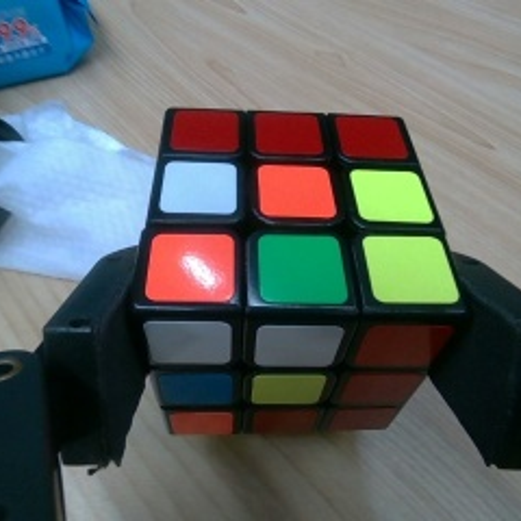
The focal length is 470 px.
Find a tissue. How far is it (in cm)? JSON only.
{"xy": [51, 189], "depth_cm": 16.4}
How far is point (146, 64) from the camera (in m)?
0.260
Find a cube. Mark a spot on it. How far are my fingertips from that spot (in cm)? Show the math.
Where the fingertips would meet: at (275, 287), depth ~ 11.2 cm
Cube: at (289, 250), depth ~ 7.3 cm
Forward = object depth - fingertip depth = 7.3 - 11.2 = -3.9 cm
Right of the fingertips ~ -0.1 cm
Down from the fingertips ~ -0.8 cm
Distance = sqrt(forward**2 + right**2 + down**2) = sqrt((-3.9)**2 + (-0.1)**2 + (-0.8)**2) = 4.0 cm
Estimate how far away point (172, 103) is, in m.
0.236
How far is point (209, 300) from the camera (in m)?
0.068
